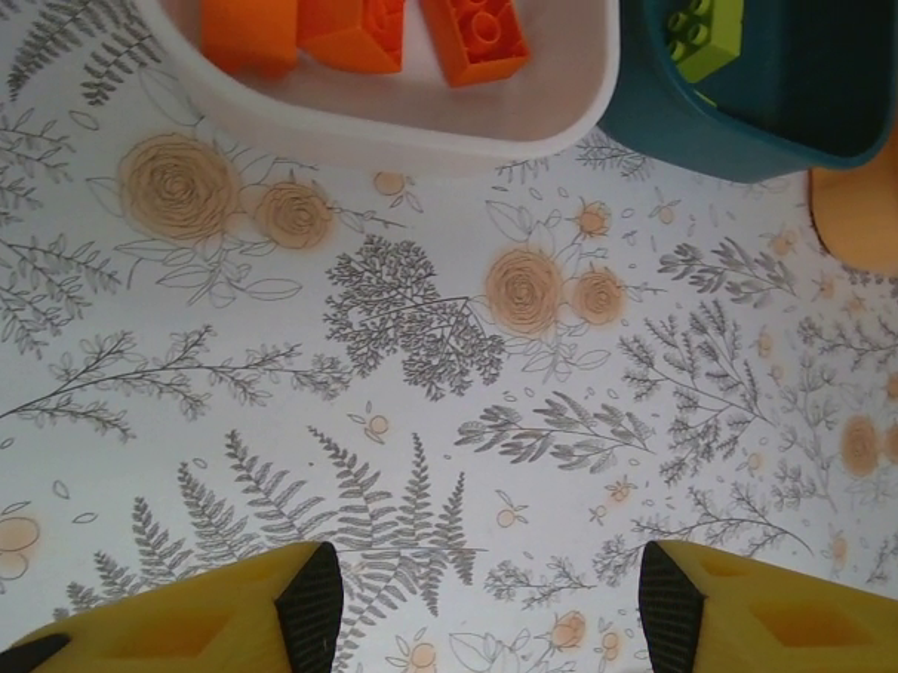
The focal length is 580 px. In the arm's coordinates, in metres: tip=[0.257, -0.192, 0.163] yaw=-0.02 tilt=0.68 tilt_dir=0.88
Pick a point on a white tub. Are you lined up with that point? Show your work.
White tub: pixel (386, 126)
Where the gripper would land if lowered vertically: (318, 468)
Gap right in the image ~ 0.007 m
Gap up in the image ~ 0.110 m
Image right, in the arm's axes = (cos(yaw), sin(yaw)) = (cos(-0.02), sin(-0.02)) = (1.000, -0.020)
Image up, in the arm's axes = (-sin(yaw), cos(yaw)) = (0.020, 1.000)
Move = gap right * image right + gap up * image up = 0.007 * (1.000, -0.020) + 0.110 * (0.020, 1.000) = (0.009, 0.110) m
Target = tip + move = (0.257, -0.192) + (0.009, 0.110) = (0.266, -0.082) m
Length of the move = sqrt(0.009**2 + 0.110**2) = 0.110 m
Lined up (within 0.02 m)? 0.110 >= 0.02, so no
